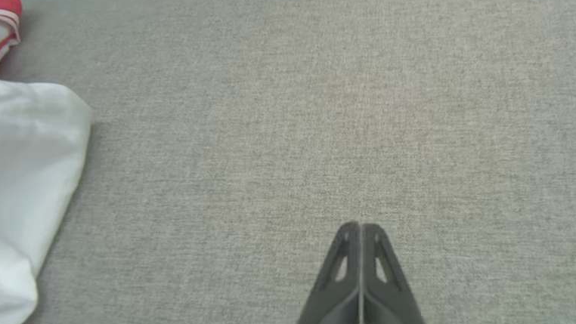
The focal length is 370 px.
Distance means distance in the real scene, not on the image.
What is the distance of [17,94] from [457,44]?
0.211 m

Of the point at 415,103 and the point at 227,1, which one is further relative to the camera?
the point at 227,1

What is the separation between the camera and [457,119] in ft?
0.529

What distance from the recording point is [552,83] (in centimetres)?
16.1

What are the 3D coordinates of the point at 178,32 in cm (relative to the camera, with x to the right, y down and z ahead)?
(-6.7, -8.0, 25.3)

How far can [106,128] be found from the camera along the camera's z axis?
21.3 centimetres

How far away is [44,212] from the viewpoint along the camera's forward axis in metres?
0.184

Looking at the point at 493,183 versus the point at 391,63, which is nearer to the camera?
the point at 493,183

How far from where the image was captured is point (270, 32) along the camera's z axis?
231mm

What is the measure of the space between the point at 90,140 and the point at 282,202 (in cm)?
11.5

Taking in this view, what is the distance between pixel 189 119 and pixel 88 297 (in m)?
0.093

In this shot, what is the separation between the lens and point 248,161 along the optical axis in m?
0.177

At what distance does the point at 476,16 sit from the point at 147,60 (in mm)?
192

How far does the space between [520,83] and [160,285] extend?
183 mm

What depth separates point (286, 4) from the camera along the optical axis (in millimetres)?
246

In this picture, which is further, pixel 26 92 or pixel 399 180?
pixel 26 92

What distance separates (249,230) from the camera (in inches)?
6.13

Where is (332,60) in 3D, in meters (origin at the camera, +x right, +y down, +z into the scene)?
(0.024, -0.054, 0.203)

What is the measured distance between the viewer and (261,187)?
0.545 feet

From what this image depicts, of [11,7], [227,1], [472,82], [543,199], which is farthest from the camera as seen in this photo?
[11,7]

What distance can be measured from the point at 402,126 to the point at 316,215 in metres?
0.058

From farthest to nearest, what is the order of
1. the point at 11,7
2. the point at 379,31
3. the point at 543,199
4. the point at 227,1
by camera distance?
the point at 11,7, the point at 227,1, the point at 379,31, the point at 543,199

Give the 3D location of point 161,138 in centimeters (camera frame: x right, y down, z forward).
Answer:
(-6.2, -1.1, 19.9)
